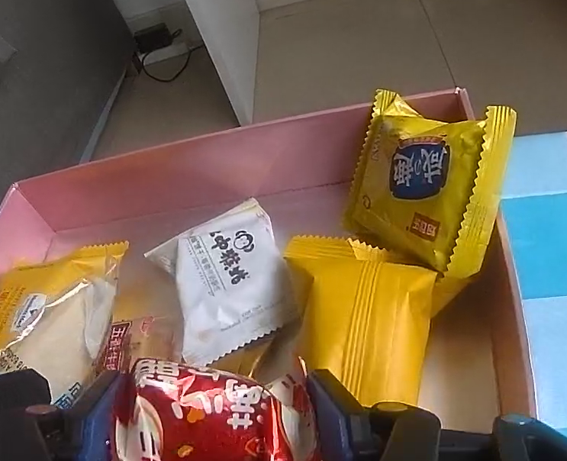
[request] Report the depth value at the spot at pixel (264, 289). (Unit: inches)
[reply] About 9 inches.
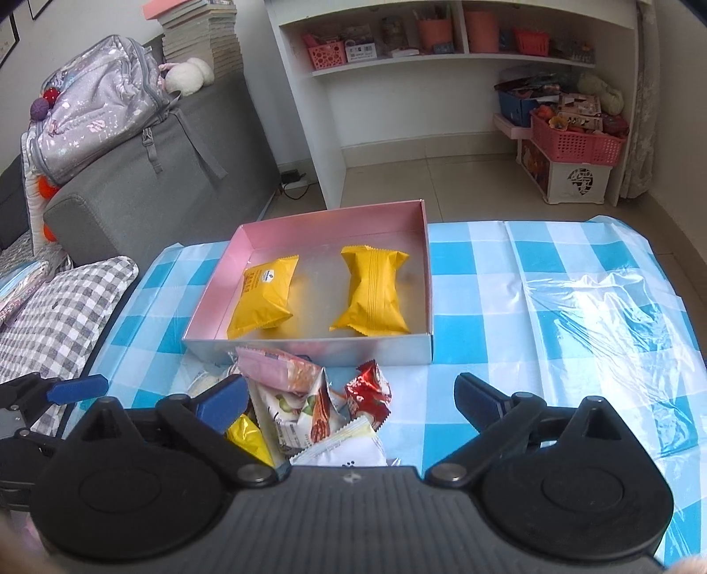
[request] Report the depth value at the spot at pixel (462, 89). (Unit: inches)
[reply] About 39 inches.
